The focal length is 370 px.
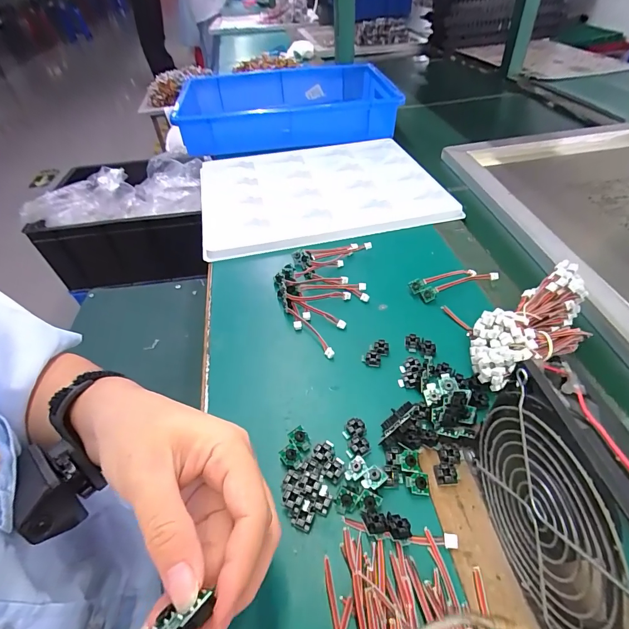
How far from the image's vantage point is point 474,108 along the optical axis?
36.64 inches

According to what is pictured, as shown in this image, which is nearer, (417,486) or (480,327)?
(417,486)

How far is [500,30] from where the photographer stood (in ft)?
4.423

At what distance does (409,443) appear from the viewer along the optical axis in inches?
10.94

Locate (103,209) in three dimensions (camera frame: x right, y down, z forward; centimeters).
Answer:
(-63.4, -31.5, 109.9)

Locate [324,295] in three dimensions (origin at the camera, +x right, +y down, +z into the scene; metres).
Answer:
(0.011, -0.021, 0.405)

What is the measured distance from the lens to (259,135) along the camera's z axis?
71.3 cm

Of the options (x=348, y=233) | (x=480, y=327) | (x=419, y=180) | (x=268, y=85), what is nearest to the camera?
(x=480, y=327)

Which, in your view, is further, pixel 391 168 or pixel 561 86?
pixel 561 86

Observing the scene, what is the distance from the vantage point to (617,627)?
0.180m

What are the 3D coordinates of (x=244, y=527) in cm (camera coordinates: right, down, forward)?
(-2.9, 8.9, 15.3)

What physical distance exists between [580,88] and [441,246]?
99.0cm

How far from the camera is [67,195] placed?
103.7 cm

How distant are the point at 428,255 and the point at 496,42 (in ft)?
4.628

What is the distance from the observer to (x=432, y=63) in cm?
129.0

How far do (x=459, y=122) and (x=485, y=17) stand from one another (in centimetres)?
68.8

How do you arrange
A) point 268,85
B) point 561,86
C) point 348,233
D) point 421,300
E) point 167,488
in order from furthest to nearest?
point 561,86 → point 268,85 → point 348,233 → point 421,300 → point 167,488

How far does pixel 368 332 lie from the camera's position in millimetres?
375

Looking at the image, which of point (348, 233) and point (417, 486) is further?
point (348, 233)

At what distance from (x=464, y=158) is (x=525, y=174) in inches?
4.51

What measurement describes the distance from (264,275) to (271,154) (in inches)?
12.34

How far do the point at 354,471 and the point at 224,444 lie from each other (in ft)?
0.441

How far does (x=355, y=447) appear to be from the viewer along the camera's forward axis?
28.7cm
